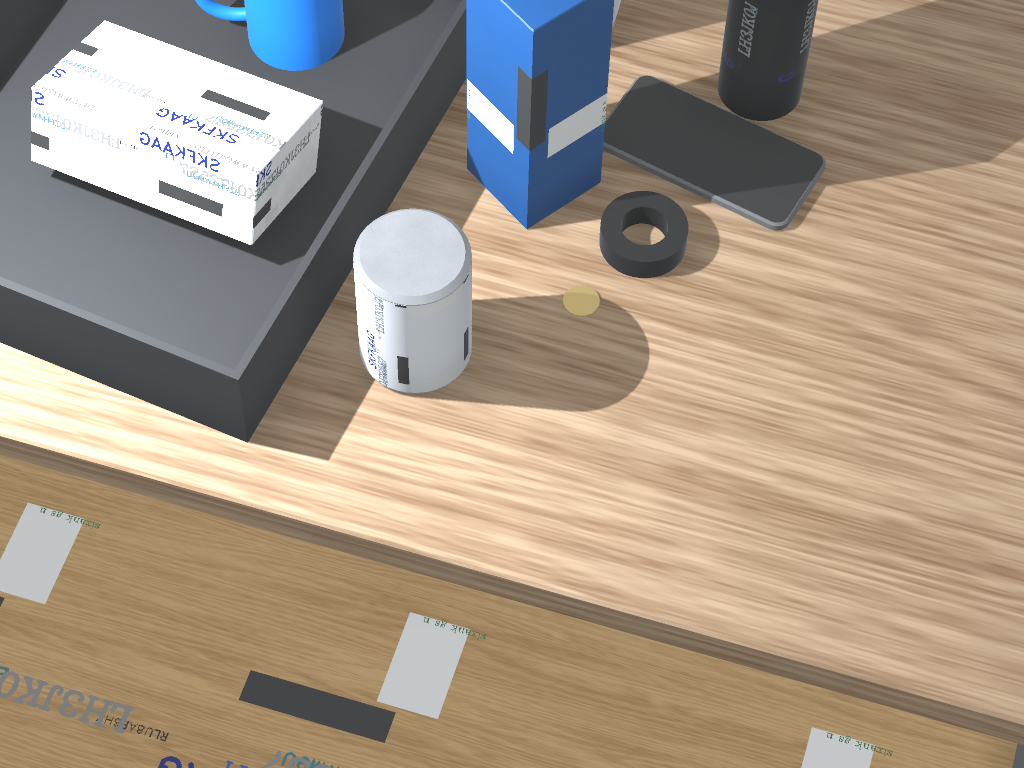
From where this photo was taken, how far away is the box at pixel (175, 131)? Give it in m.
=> 1.59 metres.
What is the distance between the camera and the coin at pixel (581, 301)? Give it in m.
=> 1.62 metres.
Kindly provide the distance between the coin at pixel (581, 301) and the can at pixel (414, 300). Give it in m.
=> 0.17 metres.
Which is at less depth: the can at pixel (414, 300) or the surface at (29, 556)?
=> The can at pixel (414, 300).
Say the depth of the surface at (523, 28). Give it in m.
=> 1.49 metres.
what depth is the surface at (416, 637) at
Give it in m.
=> 2.24 metres.
